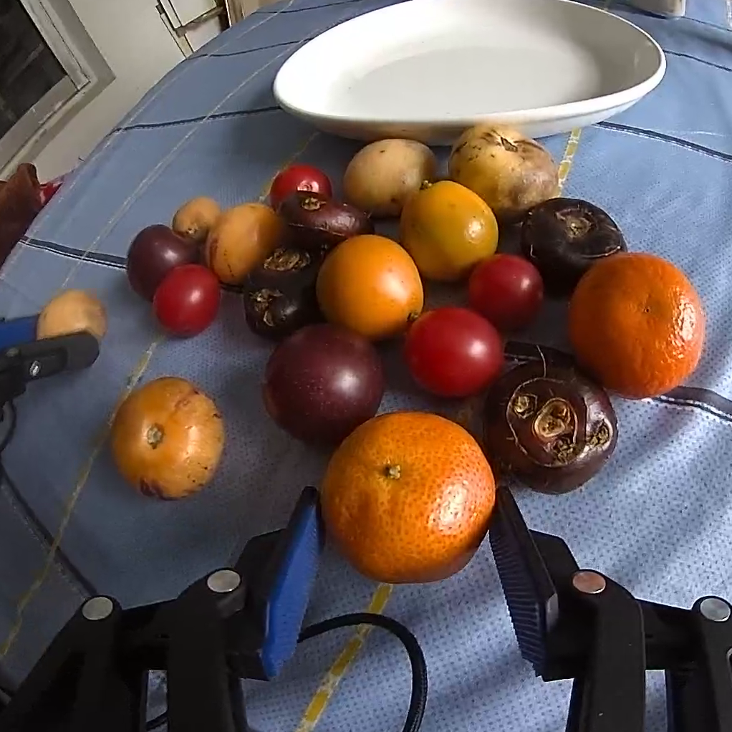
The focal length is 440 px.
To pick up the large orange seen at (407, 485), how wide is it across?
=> Just about 4.3 centimetres.
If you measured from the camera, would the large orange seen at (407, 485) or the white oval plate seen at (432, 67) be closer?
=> The large orange, by the look of it.
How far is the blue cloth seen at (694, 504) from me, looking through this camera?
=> 11.6 centimetres or so.
